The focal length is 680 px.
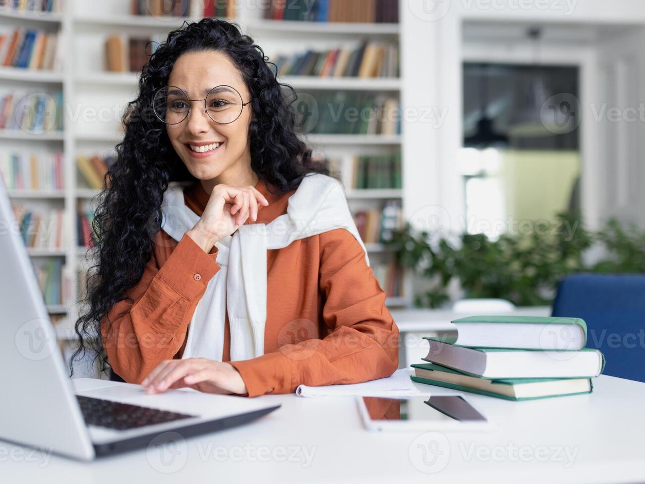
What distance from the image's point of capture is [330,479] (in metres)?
0.65

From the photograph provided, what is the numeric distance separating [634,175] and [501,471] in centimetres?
483

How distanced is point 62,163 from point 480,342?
3549 millimetres

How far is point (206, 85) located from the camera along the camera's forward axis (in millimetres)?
1516

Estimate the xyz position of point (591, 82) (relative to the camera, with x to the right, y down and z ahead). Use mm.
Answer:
(2126, -1258, 5326)

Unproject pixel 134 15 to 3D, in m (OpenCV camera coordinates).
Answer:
(-1.15, -1.38, 4.15)

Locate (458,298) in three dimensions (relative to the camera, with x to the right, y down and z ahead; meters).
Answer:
(0.94, 0.39, 4.69)

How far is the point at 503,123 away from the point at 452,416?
5.09 m

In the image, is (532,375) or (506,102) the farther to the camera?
(506,102)

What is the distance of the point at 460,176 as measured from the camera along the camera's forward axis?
469 centimetres

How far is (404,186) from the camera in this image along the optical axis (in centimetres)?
447

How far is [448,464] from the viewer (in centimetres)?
68

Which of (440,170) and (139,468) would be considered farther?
(440,170)

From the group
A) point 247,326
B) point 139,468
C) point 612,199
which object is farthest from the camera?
point 612,199

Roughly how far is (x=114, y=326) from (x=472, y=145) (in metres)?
4.60

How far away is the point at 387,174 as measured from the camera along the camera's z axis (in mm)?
4416

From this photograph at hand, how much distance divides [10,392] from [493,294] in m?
3.67

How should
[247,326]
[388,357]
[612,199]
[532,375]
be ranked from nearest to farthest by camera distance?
[532,375] → [388,357] → [247,326] → [612,199]

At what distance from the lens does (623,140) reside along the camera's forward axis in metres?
5.03

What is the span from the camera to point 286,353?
1113mm

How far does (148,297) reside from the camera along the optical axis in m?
1.32

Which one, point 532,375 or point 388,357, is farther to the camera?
point 388,357

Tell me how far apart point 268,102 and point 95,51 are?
304cm
